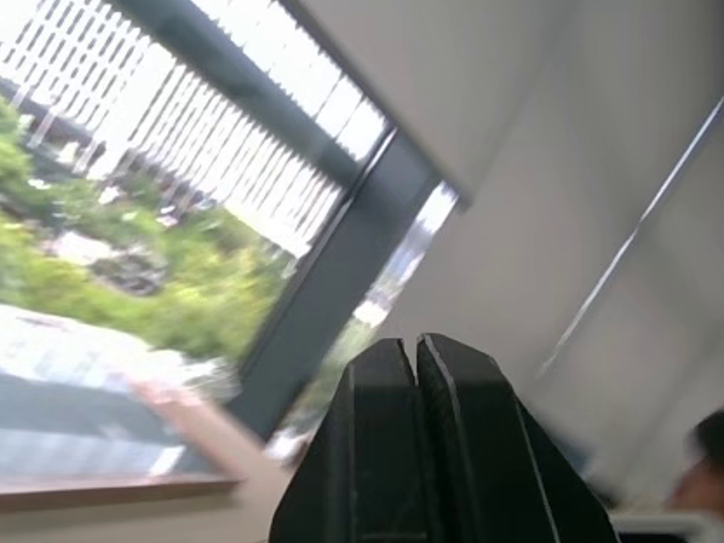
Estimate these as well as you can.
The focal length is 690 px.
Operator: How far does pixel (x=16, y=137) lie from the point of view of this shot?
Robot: Maybe 42.0 inches.
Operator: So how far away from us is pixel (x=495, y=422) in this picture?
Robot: It's about 2.8 inches away.
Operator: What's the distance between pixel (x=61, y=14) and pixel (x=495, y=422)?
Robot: Just about 44.5 inches.
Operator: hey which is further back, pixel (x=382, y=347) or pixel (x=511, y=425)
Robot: That would be pixel (x=382, y=347).
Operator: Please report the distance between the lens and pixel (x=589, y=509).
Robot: I'd say 2.5 inches.
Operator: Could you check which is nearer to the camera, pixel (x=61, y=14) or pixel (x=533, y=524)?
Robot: Pixel (x=533, y=524) is closer.
